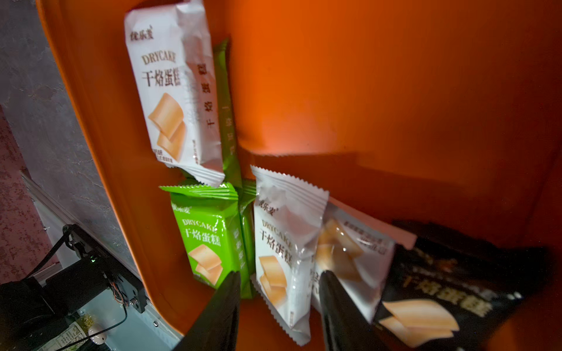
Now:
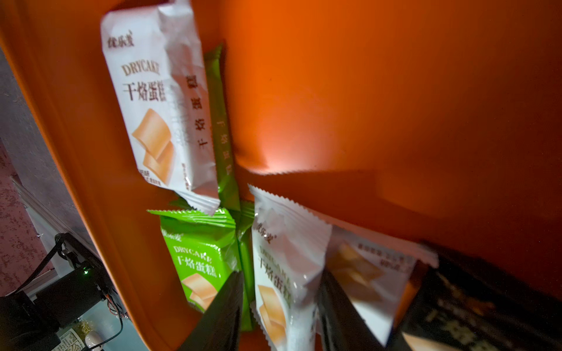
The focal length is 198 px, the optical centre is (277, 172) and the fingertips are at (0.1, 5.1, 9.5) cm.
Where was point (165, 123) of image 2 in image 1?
[178, 105]
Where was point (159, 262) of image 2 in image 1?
[168, 237]
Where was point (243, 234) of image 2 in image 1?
[244, 209]
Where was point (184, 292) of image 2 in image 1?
[190, 265]
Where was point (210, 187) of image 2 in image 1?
[216, 163]
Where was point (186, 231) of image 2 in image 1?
[194, 204]
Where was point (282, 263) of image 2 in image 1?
[284, 230]
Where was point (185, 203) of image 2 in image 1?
[193, 179]
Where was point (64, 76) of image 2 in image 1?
[94, 64]
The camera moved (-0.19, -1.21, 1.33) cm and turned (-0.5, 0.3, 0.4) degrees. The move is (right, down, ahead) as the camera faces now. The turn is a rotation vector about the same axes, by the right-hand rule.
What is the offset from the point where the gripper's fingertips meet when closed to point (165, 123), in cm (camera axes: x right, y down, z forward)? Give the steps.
Same point in image 1: (178, 105)
Lens distortion: small
With the camera's turn undone = (178, 105) rotated by (0.5, -0.3, -0.4) degrees = (176, 104)
Shift in y = 104 - 123 = -19 px
Pixels from centre = 104 - 172 = -68 px
Depth = (focal length × move down - pixels from centre × move ahead) / shift = (198 × (-1.21) - (-68) × 1.33) / (-19) = (-239.58 - (-90.44)) / (-19) = -149.14 / (-19) = 7.8 cm
Right of the camera ≈ -4.4 cm
Down from the camera ≈ -1.8 cm
From the fingertips = (right, down, depth) - fingertips = (-4.4, -1.8, 7.8) - (0.1, 5.1, 9.5) = (-4.5, -6.9, -1.7) cm
Between the fingers? no
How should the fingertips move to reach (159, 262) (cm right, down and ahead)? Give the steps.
Same point in image 1: (168, 237)
Lens distortion: small
With the camera's turn undone = (168, 237) rotated by (0.5, -0.3, -0.4) degrees = (167, 236)
Shift in y = 236 - 262 = -26 px
Pixels from centre = 236 - 172 = 64 px
Depth = (focal length × move down - pixels from centre × move ahead) / shift = (198 × (-1.21) - 64 × 1.33) / (-26) = (-239.58 - 85.12) / (-26) = -324.7 / (-26) = 12.5 cm
Right of the camera ≈ -7.5 cm
Down from the camera ≈ 5.4 cm
From the fingertips = (right, down, depth) - fingertips = (-7.5, 5.4, 12.5) - (0.1, 5.1, 9.5) = (-7.6, 0.3, 3.0) cm
Between the fingers? no
